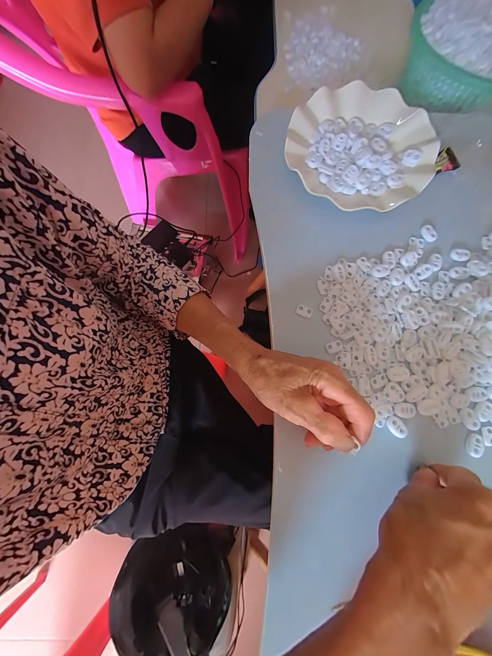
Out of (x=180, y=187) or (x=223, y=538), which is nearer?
(x=223, y=538)

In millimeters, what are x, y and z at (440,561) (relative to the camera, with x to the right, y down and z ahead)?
(118, 142, 149)

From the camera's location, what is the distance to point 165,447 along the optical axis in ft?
1.171

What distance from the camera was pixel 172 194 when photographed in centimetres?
135.0

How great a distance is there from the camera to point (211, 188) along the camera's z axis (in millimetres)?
1141

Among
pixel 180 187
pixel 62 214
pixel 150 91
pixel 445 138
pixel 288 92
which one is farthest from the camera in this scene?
pixel 180 187

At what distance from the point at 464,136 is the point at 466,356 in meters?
0.281

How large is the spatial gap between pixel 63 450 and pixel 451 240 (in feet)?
1.615

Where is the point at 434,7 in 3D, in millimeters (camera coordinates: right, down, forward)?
(268, -457, 350)

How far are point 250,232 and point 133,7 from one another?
0.635 metres

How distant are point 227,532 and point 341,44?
1.038 metres

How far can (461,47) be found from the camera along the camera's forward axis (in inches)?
13.23

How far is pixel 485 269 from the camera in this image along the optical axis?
10.99 inches

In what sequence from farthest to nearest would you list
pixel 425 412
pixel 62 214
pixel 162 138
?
pixel 162 138 → pixel 425 412 → pixel 62 214

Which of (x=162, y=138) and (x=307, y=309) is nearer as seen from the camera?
(x=307, y=309)

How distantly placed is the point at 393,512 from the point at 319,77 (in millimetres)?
694

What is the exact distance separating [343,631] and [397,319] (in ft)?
0.831

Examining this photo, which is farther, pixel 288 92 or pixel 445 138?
pixel 288 92

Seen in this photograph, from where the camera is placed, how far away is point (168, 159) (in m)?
0.711

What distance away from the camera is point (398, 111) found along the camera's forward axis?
31.7cm

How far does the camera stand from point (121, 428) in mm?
311

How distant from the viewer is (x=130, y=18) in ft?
1.280

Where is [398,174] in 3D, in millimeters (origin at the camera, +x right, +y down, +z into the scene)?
(188, -188, 302)
